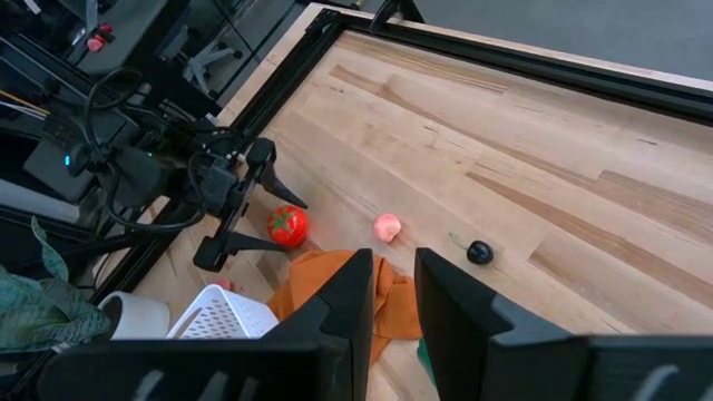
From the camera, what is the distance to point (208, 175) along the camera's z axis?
0.442 meters

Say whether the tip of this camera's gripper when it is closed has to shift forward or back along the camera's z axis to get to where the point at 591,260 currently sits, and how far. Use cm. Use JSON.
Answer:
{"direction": "forward", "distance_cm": 20.5}

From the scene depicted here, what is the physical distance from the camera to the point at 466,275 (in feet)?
0.277

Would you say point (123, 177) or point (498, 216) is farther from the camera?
point (123, 177)

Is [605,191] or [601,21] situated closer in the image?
[605,191]

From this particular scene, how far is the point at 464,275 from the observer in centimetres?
8.4

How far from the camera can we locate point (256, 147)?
0.492 meters

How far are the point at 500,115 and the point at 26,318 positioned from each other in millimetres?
622

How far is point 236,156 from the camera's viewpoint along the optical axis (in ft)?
2.168

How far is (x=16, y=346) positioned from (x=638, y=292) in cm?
66.3

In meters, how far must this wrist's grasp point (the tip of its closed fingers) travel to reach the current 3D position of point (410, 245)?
0.307

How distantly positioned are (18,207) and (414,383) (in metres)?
3.395

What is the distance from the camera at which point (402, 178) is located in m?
0.459

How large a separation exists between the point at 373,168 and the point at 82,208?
346.5 centimetres

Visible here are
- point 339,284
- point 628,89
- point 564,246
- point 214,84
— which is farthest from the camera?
point 214,84

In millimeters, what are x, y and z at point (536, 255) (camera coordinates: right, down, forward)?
(163, 52, 338)

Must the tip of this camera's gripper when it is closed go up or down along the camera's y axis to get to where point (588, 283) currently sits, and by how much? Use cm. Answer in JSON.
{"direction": "down", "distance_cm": 5.3}

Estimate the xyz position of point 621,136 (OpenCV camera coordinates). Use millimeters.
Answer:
(250, -62, 346)

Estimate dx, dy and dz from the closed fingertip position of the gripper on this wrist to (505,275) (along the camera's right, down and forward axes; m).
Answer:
(0.125, 0.054, 0.236)

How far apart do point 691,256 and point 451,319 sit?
0.318m

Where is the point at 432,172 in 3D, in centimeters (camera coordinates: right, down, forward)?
(8.4, -3.5, 44.1)

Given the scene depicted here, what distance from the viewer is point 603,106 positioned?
368 mm

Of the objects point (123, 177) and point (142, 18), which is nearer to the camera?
point (123, 177)

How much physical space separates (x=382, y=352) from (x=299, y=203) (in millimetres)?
231

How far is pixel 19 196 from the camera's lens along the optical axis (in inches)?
102.49

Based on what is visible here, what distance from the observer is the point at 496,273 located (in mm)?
351

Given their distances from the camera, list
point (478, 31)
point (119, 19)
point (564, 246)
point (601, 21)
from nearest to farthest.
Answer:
point (564, 246) → point (119, 19) → point (601, 21) → point (478, 31)
